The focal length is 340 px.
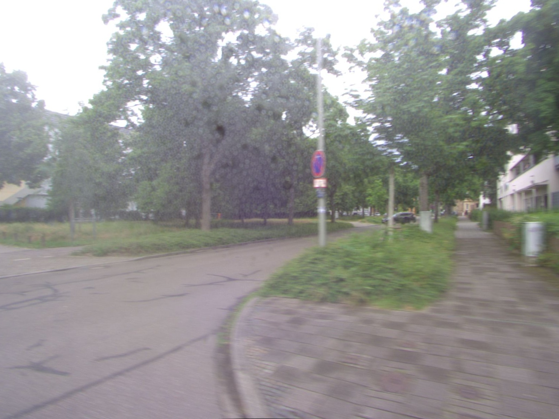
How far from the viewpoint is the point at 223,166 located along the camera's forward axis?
25.6 meters

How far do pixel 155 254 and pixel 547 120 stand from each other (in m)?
16.2

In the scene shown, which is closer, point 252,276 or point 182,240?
point 252,276

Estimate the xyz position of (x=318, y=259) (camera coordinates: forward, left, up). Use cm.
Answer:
(718, -79, -100)

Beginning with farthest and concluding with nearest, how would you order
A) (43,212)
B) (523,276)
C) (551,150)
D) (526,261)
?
(43,212) > (551,150) > (526,261) > (523,276)

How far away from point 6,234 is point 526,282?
21844mm

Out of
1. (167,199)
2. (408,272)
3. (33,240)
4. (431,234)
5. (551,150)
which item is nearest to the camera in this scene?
(408,272)

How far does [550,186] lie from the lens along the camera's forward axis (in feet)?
85.3

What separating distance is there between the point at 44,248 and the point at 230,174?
43.1 feet

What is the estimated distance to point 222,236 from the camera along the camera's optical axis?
17.7m

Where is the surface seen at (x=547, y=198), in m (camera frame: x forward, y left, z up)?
(27.88, -20.66, 0.81)

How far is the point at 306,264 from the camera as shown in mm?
6769

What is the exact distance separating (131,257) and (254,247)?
6259mm

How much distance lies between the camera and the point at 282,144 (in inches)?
831

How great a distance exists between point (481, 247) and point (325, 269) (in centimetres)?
1075

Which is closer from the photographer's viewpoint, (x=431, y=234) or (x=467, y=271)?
(x=467, y=271)

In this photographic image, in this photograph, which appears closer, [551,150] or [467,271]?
[467,271]

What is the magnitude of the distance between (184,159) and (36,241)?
1053cm

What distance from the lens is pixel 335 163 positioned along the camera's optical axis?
34180mm

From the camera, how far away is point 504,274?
8.13 meters

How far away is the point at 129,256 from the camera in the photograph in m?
13.0

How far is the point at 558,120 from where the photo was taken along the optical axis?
49.0ft

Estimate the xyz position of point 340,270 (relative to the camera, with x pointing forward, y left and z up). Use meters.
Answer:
(6.08, -1.06, -1.03)
